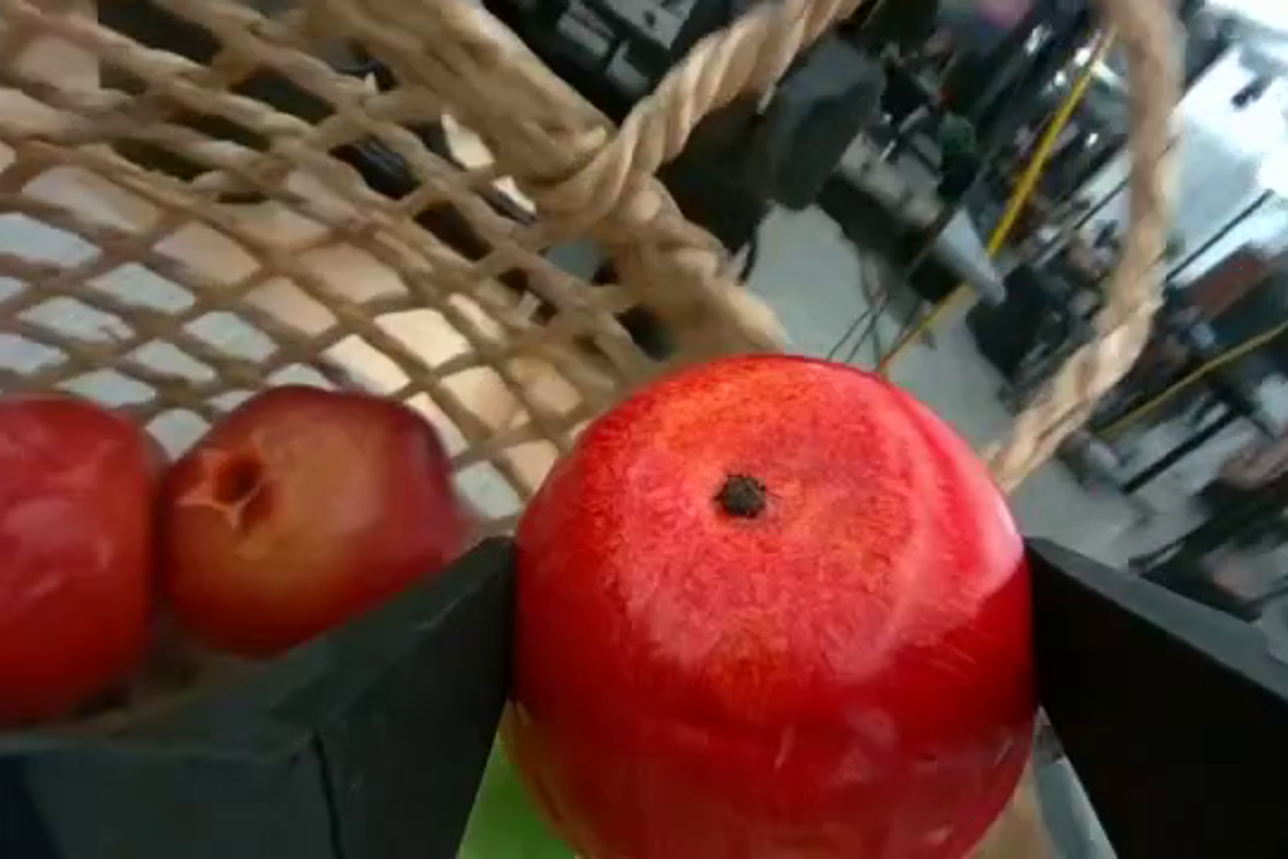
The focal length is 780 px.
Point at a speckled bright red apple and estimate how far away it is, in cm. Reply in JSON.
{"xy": [771, 607], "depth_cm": 8.5}
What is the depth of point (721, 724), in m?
0.08
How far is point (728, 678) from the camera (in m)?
0.08
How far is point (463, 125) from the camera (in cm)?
16.8
